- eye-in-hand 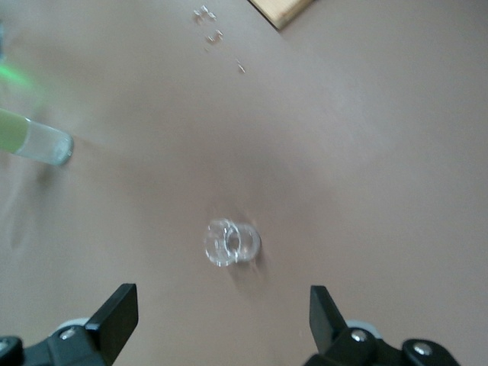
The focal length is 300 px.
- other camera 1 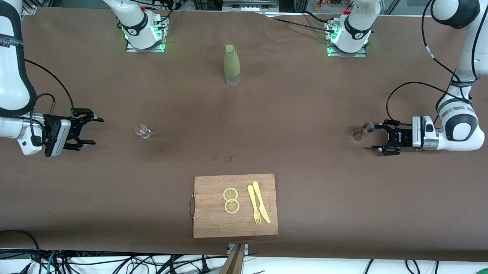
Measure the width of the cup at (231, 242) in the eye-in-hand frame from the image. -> It's about 55 mm across.
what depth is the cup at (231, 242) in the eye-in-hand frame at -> 371 mm.
